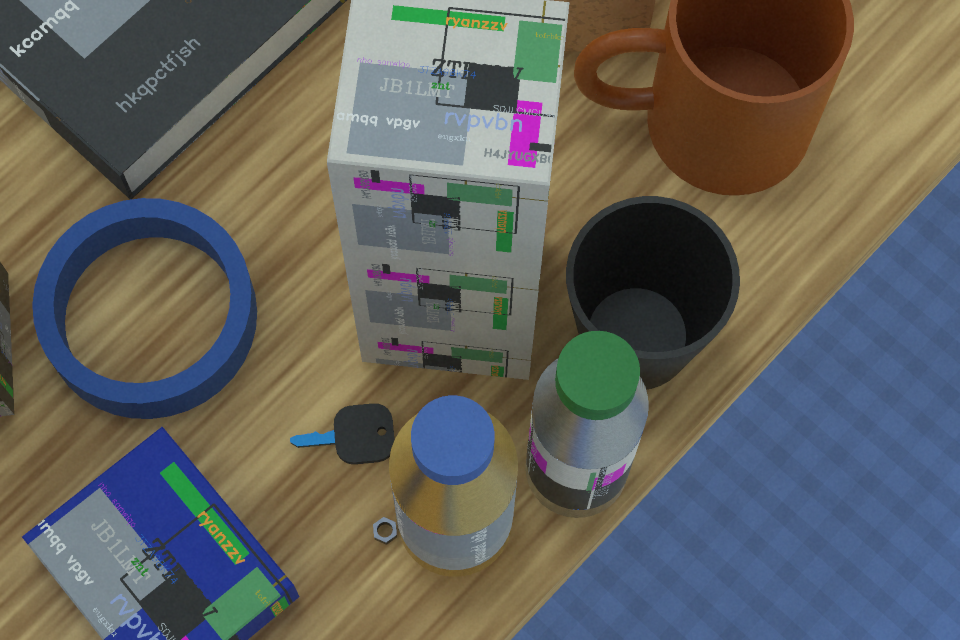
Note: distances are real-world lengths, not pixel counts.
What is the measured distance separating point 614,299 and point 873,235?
122mm

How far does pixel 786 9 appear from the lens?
80.9 centimetres

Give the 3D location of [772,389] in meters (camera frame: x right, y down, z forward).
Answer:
(0.247, 0.059, 1.549)

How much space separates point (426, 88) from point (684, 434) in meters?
0.249

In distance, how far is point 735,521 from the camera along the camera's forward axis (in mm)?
1511

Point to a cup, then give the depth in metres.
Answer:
[653,281], 0.808 metres

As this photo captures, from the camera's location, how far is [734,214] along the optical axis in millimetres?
832

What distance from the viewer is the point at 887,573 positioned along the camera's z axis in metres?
1.498

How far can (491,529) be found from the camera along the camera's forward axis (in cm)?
71.3

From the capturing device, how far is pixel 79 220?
2.636ft

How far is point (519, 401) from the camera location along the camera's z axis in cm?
80.3

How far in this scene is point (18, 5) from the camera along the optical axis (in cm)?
83.3

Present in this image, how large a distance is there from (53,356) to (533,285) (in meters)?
0.223

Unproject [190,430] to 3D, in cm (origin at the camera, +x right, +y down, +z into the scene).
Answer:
(-12.6, 4.8, 79.8)

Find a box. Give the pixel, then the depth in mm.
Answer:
[160, 553], 752 mm

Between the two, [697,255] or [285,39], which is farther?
[285,39]

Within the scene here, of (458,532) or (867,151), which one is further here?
(867,151)

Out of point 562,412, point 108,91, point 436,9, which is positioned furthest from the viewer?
point 108,91
